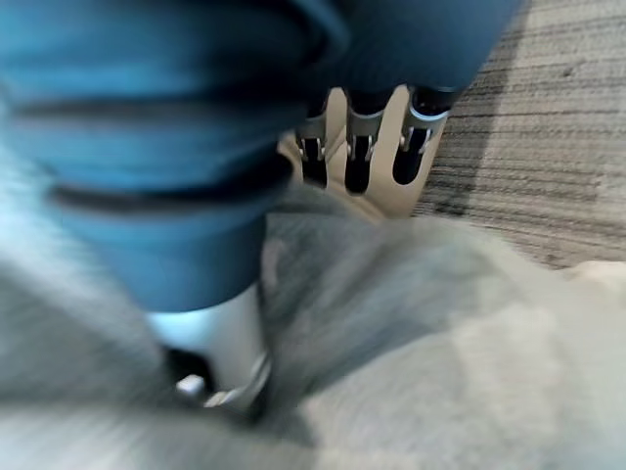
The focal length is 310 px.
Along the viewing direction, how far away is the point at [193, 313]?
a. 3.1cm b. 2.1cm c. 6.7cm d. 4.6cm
c

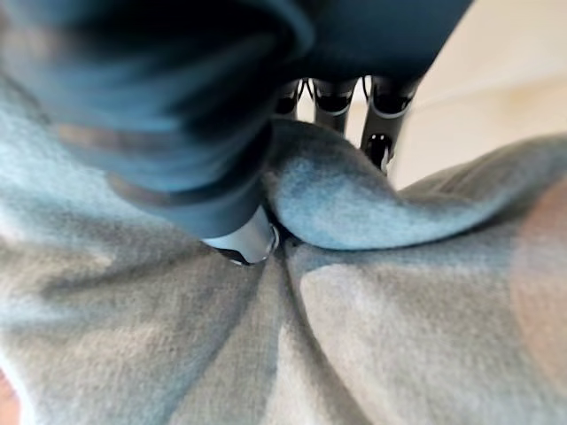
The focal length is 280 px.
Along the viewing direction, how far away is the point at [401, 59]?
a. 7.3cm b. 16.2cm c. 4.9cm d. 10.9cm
a

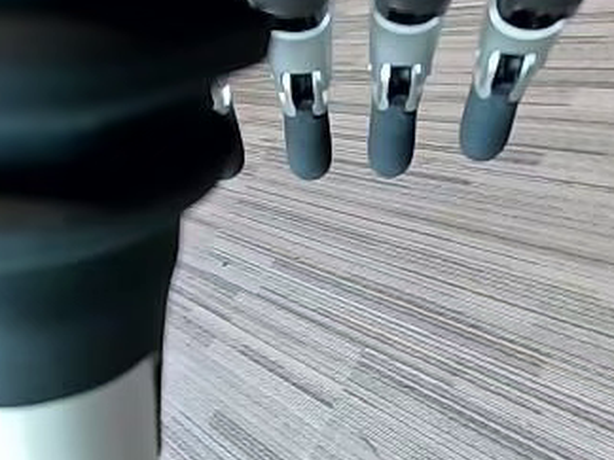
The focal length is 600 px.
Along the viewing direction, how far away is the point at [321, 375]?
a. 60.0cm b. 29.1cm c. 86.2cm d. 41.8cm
c

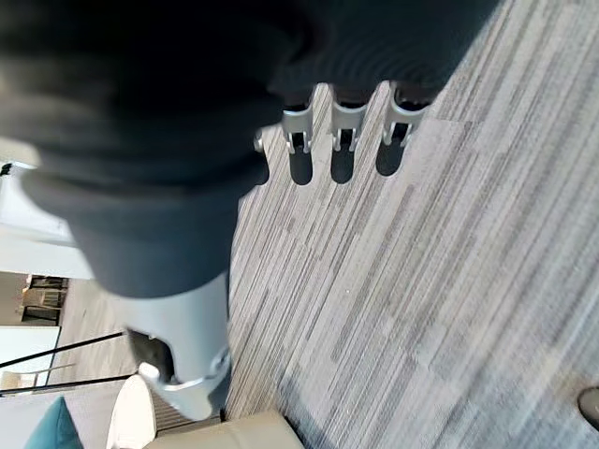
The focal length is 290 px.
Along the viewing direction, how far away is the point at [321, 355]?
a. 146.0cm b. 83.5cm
b

